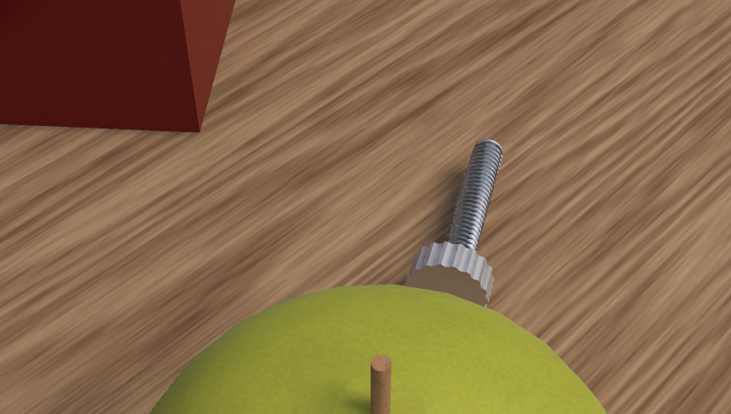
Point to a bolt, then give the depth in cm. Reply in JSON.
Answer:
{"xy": [459, 252], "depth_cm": 22.7}

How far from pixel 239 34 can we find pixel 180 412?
194 millimetres

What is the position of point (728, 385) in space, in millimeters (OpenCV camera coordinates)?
(79, 39, 226)

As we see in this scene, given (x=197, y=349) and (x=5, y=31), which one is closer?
(x=197, y=349)

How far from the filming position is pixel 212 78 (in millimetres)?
298

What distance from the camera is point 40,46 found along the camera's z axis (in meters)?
0.266

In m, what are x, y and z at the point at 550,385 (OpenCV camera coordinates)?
(0.026, 0.025, 0.143)

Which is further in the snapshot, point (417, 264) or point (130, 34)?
point (130, 34)

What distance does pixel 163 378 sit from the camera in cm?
22.7

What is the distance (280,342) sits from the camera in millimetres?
144

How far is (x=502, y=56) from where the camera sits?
1.015 ft

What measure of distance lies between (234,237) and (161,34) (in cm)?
5.5

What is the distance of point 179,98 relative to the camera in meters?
0.276

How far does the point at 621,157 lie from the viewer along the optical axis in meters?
0.278

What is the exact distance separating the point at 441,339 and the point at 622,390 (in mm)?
96

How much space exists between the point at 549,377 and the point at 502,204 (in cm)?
12.4

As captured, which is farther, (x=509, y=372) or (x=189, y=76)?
(x=189, y=76)

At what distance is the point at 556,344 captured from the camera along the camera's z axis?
23.3 centimetres
